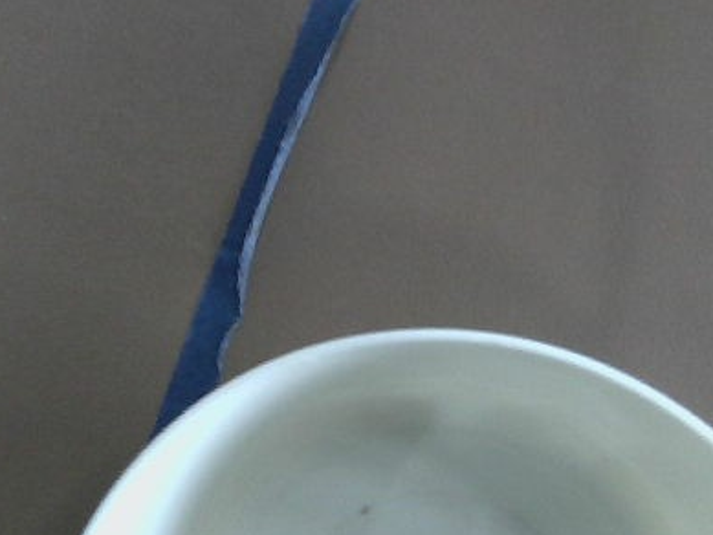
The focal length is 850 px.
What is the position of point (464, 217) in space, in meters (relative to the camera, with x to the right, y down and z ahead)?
(0.023, -0.011, 0.180)

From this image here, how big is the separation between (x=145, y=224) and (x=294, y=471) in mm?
64

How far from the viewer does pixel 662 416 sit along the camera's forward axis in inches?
5.90

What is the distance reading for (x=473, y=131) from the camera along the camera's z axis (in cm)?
18.2

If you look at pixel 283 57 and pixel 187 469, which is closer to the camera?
pixel 187 469

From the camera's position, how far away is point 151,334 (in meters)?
0.184

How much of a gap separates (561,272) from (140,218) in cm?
9.1

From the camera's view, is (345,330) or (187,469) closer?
(187,469)

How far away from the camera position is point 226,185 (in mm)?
186

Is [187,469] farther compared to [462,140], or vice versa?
[462,140]

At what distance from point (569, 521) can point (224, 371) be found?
0.076m

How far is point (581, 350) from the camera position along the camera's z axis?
174 mm

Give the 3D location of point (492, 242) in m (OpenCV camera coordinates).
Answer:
(0.028, -0.005, 0.179)

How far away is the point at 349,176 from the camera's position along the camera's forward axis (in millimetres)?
184

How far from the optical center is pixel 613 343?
6.83 inches

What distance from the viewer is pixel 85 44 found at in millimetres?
194

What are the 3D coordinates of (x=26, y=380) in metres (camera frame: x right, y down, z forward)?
(-0.073, 0.025, 0.185)

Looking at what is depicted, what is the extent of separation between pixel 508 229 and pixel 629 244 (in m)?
0.024

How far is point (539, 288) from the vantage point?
176 millimetres

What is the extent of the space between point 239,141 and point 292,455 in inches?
2.73

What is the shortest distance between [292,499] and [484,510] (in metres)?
0.038
